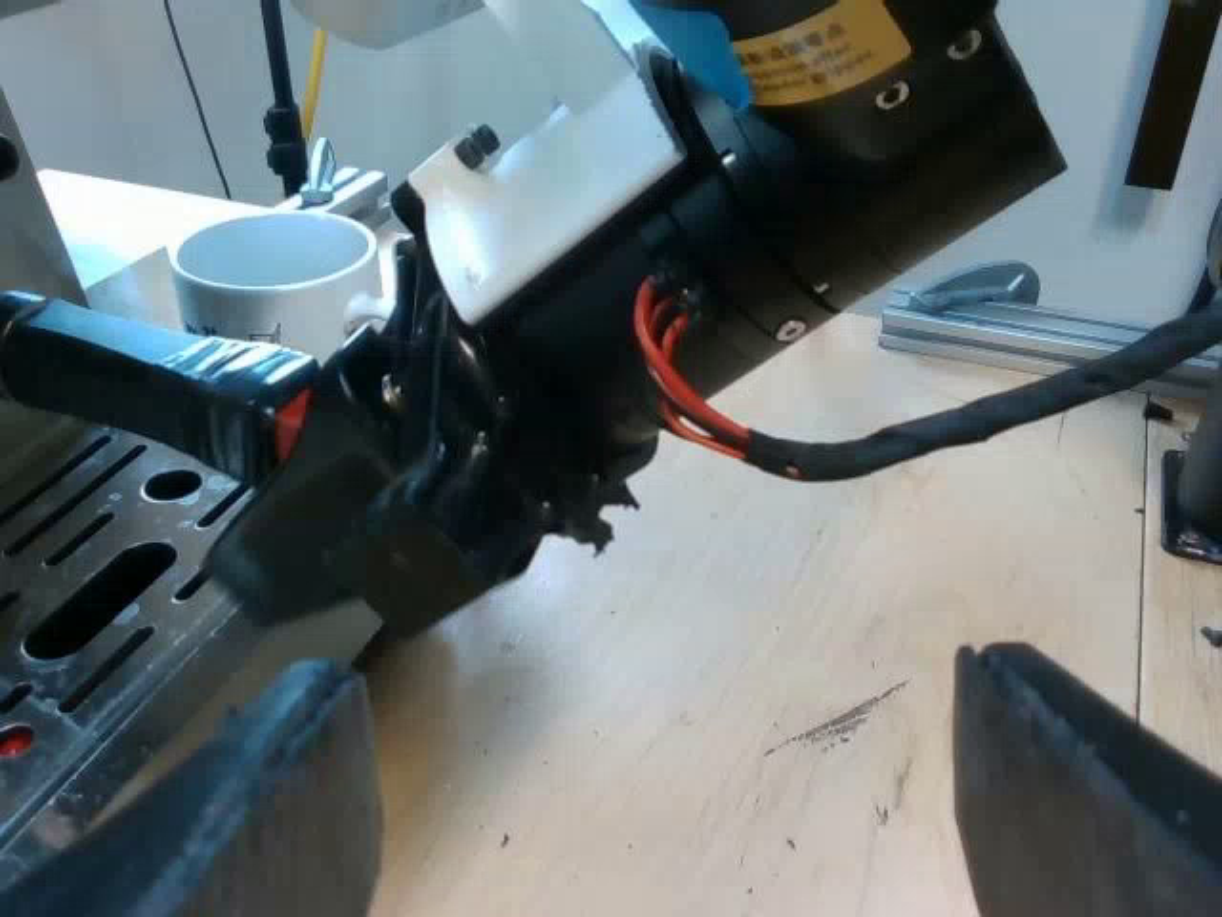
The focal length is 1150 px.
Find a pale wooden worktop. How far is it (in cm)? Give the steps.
Location: (802, 574)
Endpoints: (369, 671), (1136, 652)
Apparent size = √((1136 − 369)² + (671 − 652)²) = 767 px
Real size ≈ 27.5 cm
Distance = focal length × real size / apparent size = 1150 × 27.5 / 767 = 41.2 cm
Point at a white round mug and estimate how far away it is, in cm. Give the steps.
Location: (277, 268)
Endpoints: (175, 252), (381, 299)
Apparent size = √((381 − 175)² + (299 − 252)²) = 211 px
Real size ≈ 8.4 cm
Distance = focal length × real size / apparent size = 1150 × 8.4 / 211 = 45.8 cm
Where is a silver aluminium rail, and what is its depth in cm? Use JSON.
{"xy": [1032, 325], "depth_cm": 59.3}
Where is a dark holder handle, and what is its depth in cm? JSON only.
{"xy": [134, 367], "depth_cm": 26.2}
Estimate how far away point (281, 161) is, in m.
1.03
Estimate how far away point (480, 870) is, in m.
0.34
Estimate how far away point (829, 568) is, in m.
0.46
